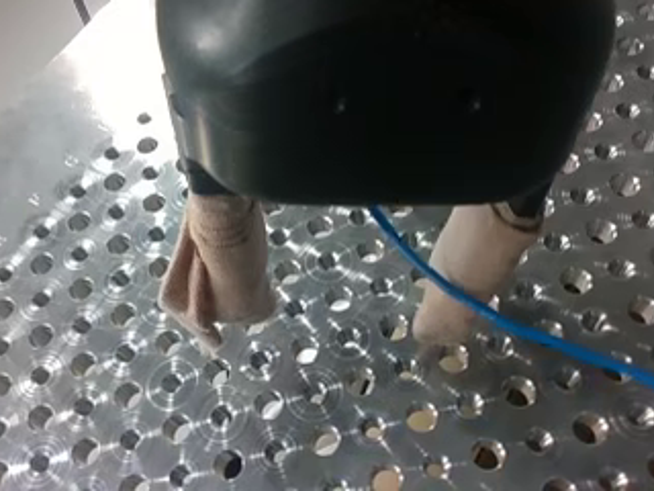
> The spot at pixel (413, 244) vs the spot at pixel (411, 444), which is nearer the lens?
The spot at pixel (411, 444), by the look of it.
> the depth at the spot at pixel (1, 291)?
It's 21.8 cm away.
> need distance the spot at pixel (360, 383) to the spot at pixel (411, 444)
I get 2.3 cm.
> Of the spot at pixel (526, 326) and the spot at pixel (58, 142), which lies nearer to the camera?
It's the spot at pixel (526, 326).
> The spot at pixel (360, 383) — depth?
18.4 cm or so.
